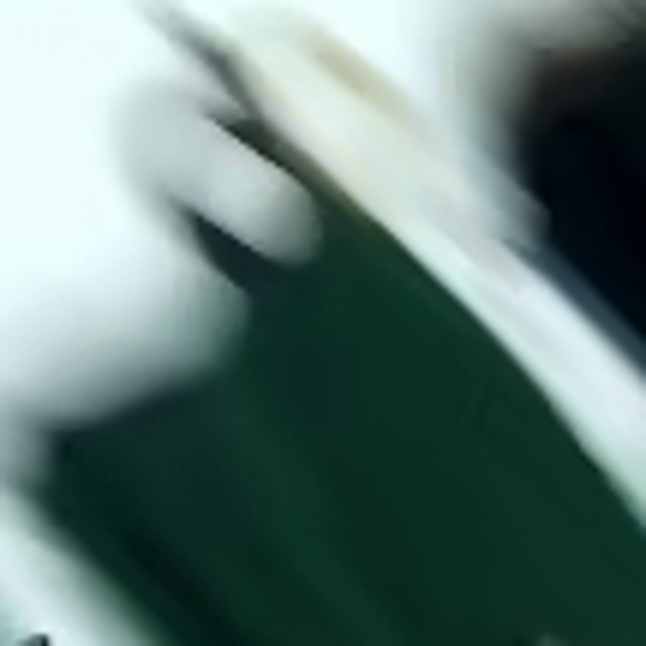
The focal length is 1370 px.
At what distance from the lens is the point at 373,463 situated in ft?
1.537

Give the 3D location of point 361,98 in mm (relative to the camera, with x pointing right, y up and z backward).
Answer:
(15, 87, -538)

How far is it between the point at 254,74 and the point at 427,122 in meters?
0.069

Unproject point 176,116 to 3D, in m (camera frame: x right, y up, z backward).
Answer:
(-0.056, 0.079, -0.529)

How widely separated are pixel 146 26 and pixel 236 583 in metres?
0.224

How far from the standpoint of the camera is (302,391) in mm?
469

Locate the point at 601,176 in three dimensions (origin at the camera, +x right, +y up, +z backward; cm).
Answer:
(10.2, 5.3, -51.1)

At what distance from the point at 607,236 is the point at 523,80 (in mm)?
78

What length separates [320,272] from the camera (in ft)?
1.612

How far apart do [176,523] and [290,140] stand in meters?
0.164

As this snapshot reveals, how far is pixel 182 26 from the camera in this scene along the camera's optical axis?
540 mm

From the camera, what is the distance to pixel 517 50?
0.555m

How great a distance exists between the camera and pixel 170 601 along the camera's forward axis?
43.7 cm

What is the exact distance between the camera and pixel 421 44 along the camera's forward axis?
551mm

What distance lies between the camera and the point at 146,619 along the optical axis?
17.80 inches

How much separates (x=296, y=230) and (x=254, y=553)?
0.127m

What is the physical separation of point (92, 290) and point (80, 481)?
3.48 inches

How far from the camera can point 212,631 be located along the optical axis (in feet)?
1.446
